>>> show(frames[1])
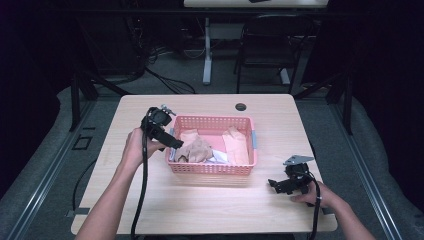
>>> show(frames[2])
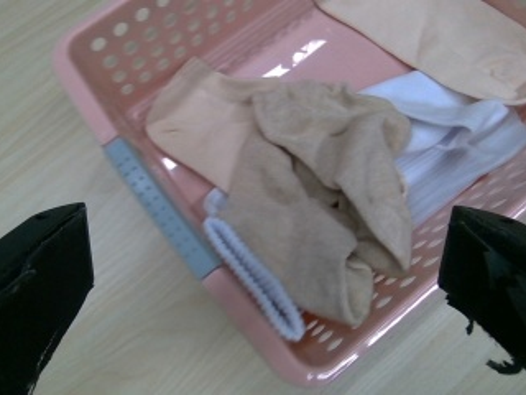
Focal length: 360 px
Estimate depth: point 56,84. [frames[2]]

263 mm.

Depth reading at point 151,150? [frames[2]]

243 mm.

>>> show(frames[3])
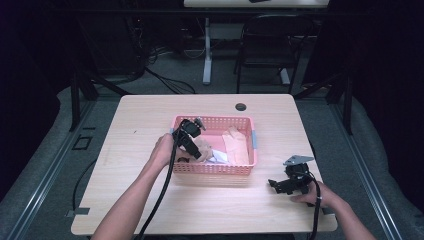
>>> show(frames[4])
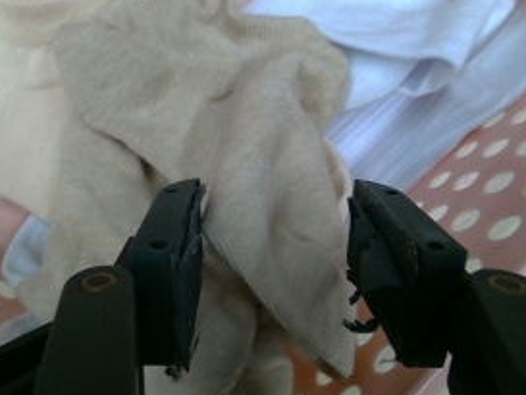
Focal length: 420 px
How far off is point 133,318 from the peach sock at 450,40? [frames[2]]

301 mm.

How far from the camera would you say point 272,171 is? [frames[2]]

217 mm.

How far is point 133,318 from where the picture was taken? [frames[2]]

230 mm.

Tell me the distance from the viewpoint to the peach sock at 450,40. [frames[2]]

274 mm.

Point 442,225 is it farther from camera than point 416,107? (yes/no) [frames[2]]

No.

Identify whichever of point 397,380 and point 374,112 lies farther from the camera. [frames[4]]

Point 374,112.

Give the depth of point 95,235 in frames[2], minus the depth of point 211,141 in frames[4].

114 mm.

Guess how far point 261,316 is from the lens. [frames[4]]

100 mm.

